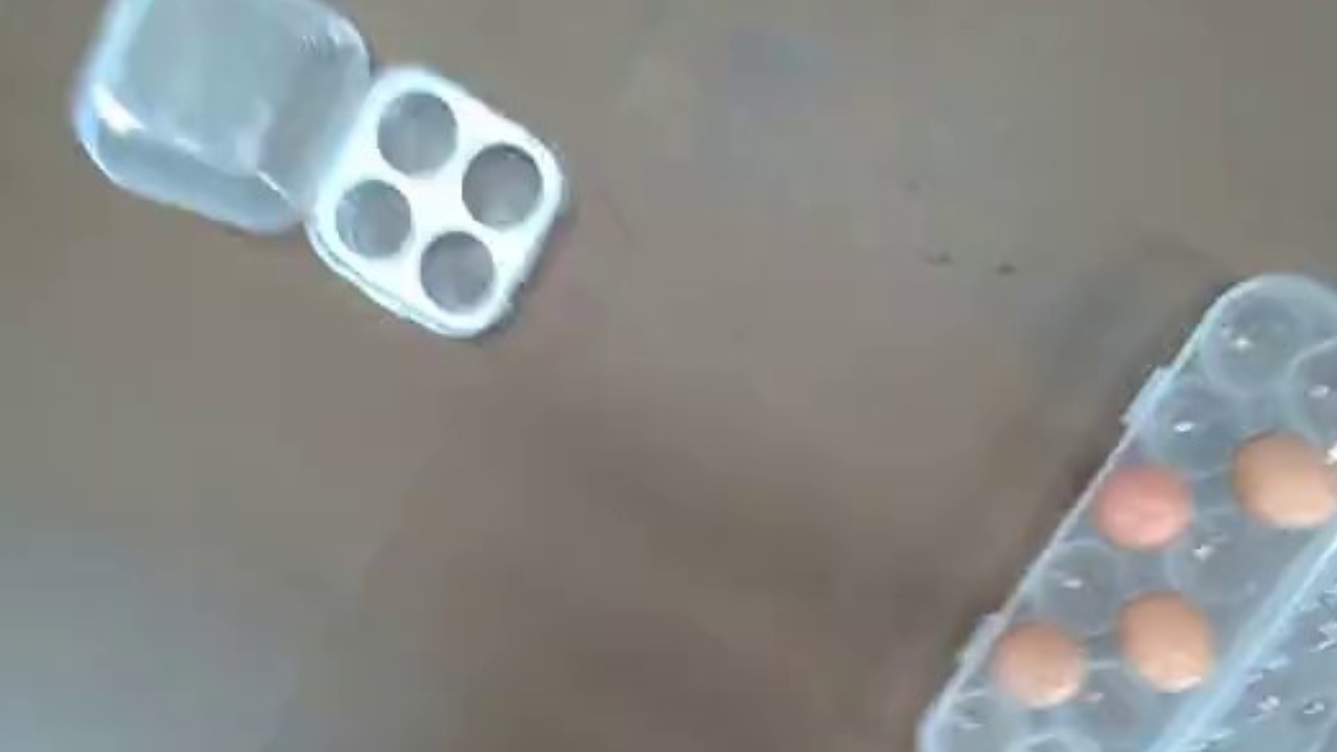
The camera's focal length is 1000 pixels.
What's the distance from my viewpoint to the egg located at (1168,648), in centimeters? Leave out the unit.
48.9

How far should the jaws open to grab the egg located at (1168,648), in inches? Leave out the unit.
1.9

